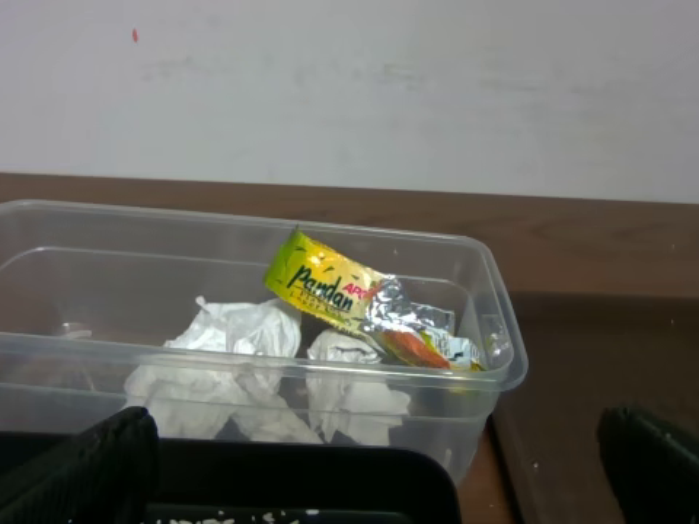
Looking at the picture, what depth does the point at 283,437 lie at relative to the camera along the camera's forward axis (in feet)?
0.84

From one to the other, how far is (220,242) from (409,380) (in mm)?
178

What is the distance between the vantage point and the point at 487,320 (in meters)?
0.26

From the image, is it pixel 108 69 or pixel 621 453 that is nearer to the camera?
pixel 621 453

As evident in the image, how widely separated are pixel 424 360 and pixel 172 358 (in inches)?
4.85

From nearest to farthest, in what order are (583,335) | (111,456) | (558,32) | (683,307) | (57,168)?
1. (111,456)
2. (583,335)
3. (683,307)
4. (558,32)
5. (57,168)

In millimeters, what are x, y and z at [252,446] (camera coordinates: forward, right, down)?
(229, -46, 88)

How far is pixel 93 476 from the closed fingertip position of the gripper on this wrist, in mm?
49

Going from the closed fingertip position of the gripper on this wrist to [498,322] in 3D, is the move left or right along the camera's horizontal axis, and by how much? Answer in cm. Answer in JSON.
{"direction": "right", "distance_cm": 7.3}

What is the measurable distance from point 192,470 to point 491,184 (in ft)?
1.68

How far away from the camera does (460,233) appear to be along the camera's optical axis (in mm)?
532

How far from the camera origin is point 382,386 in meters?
0.22

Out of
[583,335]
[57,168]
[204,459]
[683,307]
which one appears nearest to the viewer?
[204,459]

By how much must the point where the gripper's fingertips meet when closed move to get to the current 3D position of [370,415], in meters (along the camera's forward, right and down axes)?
(0.139, 0.006, 0.042)

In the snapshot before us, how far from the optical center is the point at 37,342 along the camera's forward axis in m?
0.21

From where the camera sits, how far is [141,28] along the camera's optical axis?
52.8 centimetres

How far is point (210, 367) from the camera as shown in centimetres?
21.5

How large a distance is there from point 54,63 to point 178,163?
16.5 cm

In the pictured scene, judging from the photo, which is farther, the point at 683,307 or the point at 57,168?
the point at 57,168

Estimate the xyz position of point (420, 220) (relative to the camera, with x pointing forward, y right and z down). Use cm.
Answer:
(55.3, 8.4, -4.9)

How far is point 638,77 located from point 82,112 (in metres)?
0.67

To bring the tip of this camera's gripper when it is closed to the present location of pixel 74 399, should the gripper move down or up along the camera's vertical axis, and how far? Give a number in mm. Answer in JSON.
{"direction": "down", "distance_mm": 33}

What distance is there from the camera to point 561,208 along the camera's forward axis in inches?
23.77

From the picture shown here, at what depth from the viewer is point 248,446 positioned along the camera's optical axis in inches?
9.02

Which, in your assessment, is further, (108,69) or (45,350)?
(108,69)

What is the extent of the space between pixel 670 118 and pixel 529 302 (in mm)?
372

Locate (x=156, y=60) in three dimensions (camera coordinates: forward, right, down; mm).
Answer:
(546, -218, -228)
